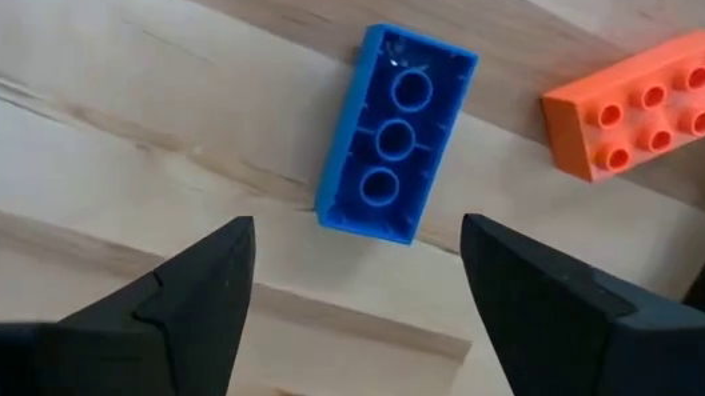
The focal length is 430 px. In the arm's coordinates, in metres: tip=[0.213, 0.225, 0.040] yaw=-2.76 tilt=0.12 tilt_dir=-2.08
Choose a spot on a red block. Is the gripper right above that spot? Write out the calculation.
Red block: at (653, 104)
Spot straight below the gripper: (346, 188)
Offset right in the image ≈ 0.108 m
Offset up in the image ≈ 0.026 m
Image right, in the arm's axes = (cos(yaw), sin(yaw)) = (cos(-2.76), sin(-2.76)) = (-0.928, -0.372)
Image up, in the arm's axes = (-sin(yaw), cos(yaw)) = (0.372, -0.928)
Move = offset right · image right + offset up · image up = 0.108 · (-0.928, -0.372) + 0.026 · (0.372, -0.928) = (-0.091, -0.064) m
New position = tip + move = (0.213, 0.225) + (-0.091, -0.064) = (0.122, 0.161) m
Distance to move = √((-0.091)² + (-0.064)²) = 0.111 m
Lined up (within 0.02 m)? 0.111 ≥ 0.02, so no
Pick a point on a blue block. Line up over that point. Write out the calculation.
Blue block: at (395, 156)
Spot straight below the gripper: (346, 188)
Offset right in the image ≈ 0.015 m
Offset up in the image ≈ 0.010 m
Image right, in the arm's axes = (cos(yaw), sin(yaw)) = (cos(-2.76), sin(-2.76)) = (-0.928, -0.372)
Image up, in the arm's axes = (-sin(yaw), cos(yaw)) = (0.372, -0.928)
Move = offset right · image right + offset up · image up = 0.015 · (-0.928, -0.372) + 0.010 · (0.372, -0.928) = (-0.010, -0.015) m
New position = tip + move = (0.213, 0.225) + (-0.010, -0.015) = (0.203, 0.210) m
Distance to move = √((-0.010)² + (-0.015)²) = 0.018 m
Already lined up (within 0.02 m)? 0.018 < 0.02, so yes
